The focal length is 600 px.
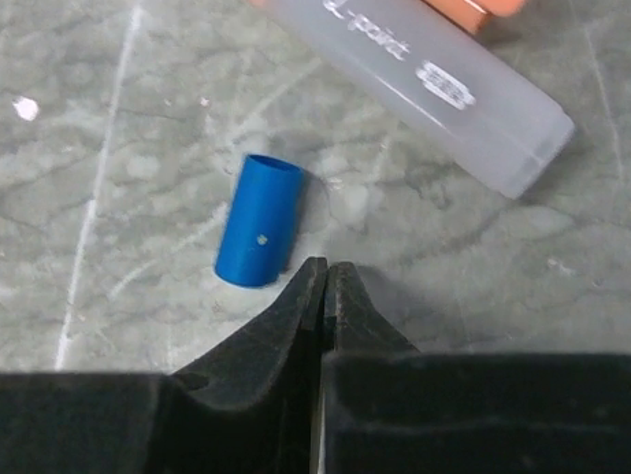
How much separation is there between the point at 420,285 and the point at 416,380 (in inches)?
4.57

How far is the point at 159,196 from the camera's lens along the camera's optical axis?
6.50 inches

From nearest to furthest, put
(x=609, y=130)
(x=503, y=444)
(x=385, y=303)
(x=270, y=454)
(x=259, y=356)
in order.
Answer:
1. (x=503, y=444)
2. (x=270, y=454)
3. (x=259, y=356)
4. (x=609, y=130)
5. (x=385, y=303)

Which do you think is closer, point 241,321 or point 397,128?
point 397,128

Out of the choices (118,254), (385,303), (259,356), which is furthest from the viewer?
(118,254)

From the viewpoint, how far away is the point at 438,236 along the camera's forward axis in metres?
0.14

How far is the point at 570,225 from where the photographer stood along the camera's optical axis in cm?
13.5

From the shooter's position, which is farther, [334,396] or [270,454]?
[270,454]

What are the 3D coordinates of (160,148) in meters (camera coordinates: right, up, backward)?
(-0.042, 0.024, -0.162)

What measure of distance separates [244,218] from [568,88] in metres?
0.08

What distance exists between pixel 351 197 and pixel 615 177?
0.06 m

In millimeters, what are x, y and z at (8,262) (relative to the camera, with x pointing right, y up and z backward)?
(-92, -7, -184)

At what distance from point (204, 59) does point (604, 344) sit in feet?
0.40

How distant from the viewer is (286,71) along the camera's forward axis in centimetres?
14.8

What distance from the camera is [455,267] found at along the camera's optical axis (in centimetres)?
14.5

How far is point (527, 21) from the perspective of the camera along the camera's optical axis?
12.9 cm

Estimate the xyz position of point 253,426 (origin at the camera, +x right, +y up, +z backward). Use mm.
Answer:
(-5, -15, -50)

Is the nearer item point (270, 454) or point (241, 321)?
point (270, 454)

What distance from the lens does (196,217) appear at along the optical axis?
16.3 cm

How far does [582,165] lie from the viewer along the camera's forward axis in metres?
0.13

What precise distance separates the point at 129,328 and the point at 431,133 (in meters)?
0.10

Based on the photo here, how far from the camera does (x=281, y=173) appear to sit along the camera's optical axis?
0.467ft

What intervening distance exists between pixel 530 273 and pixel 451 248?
2.0 cm
